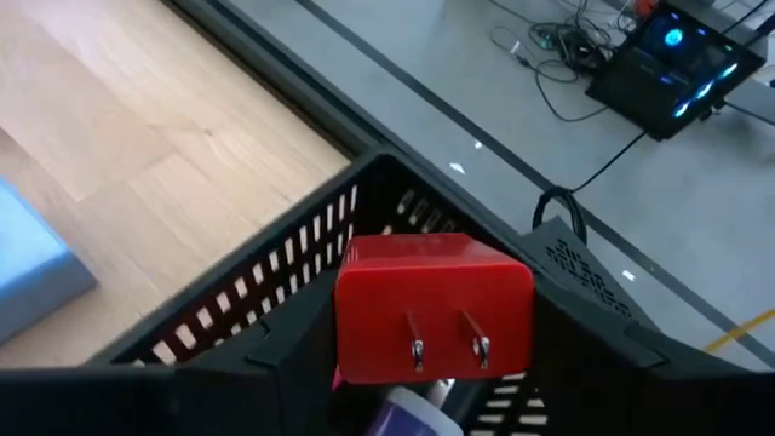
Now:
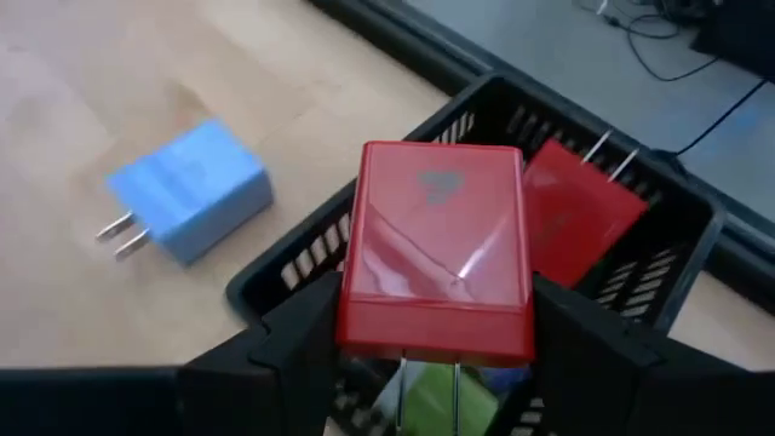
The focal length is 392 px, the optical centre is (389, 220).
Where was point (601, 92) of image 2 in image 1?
[512, 127]
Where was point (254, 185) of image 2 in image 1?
[57, 273]
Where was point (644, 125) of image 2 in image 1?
[548, 160]
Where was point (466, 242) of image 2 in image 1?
out of view
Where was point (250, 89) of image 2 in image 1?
[88, 126]
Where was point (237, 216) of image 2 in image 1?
[29, 313]
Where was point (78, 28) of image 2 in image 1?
out of view
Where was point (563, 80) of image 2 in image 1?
[479, 112]
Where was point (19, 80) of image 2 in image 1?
out of view
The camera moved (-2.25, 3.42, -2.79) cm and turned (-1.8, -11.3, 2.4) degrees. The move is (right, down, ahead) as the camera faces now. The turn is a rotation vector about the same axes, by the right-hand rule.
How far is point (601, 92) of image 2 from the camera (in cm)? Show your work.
Same point in image 1: (512, 127)
Lens distortion: small
Without the rotation = (512, 127) rotated by (1.8, 11.3, -2.4) degrees = (600, 98)
Parallax in y = 98 - 92 = 6 px, too small to triangulate
Depth ≈ 153.8 cm
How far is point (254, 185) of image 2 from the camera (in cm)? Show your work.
Same point in image 1: (57, 273)
Lens distortion: small
Without the rotation = (57, 273) rotated by (1.8, 11.3, -2.4) degrees = (175, 265)
Parallax in y = 265 - 185 = 80 px
Pixels from centre = 265 - 220 = 45 px
Depth = (focal length · move down - pixels from centre · move ahead) / parallax = (392 · 3.42 - 45 · (-2.79)) / 80 = (1340.64 - (-125.55)) / 80 = 1466.19 / 80 = 18.3 cm
